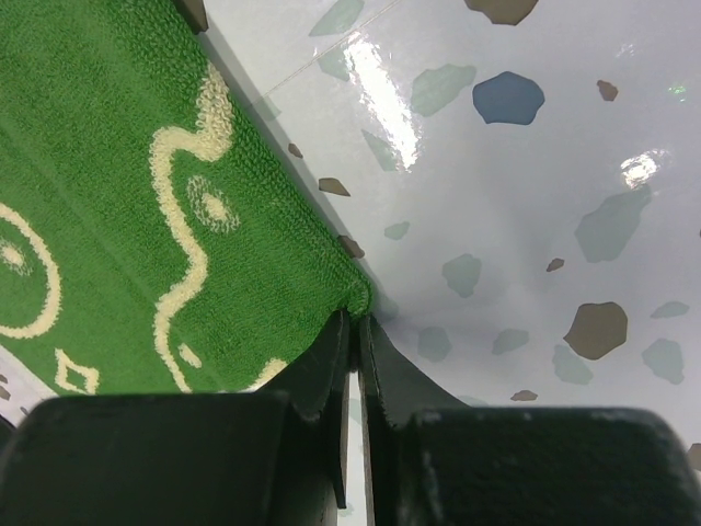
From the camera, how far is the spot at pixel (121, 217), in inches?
6.0 in
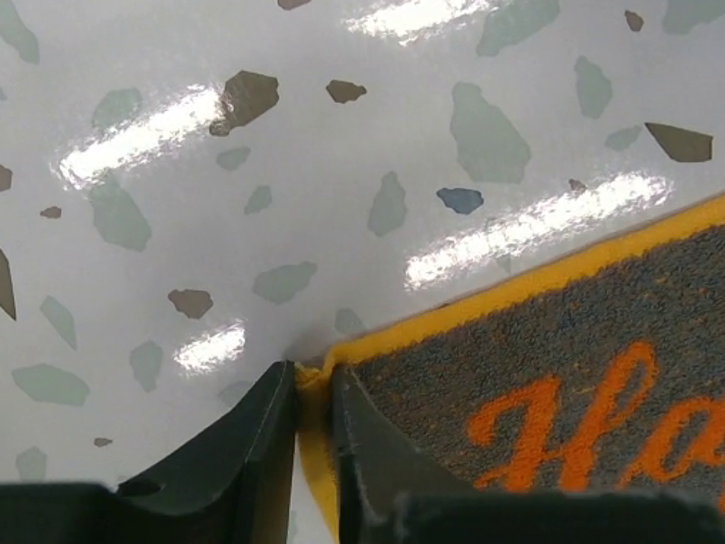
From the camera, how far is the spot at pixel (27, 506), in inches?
1.3 in
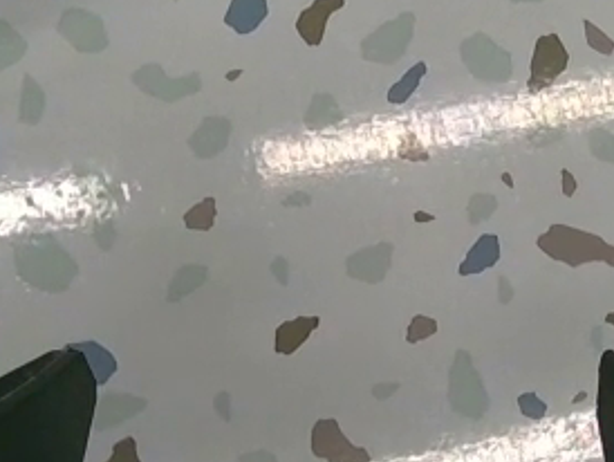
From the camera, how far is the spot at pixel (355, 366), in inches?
10.4 in
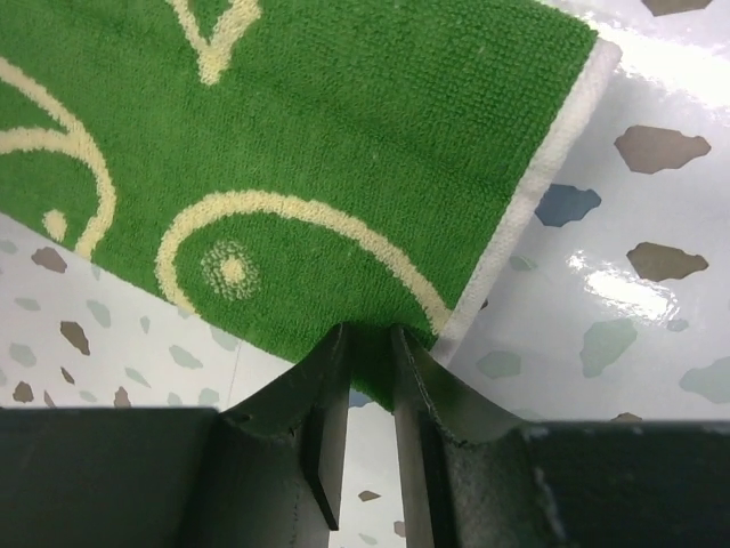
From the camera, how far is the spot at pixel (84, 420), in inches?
1.3 in
